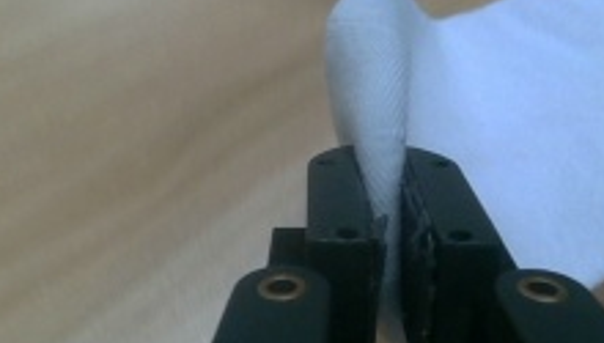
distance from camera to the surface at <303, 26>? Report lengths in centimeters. Roughly 17.7 cm.
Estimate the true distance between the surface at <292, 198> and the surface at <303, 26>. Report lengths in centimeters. 5.6 cm
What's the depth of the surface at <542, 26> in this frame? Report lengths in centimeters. Its depth is about 17.3 cm.
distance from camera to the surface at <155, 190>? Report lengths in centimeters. Approximately 15.2 cm.
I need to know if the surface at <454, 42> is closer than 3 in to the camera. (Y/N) N
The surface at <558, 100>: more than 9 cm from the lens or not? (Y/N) Y
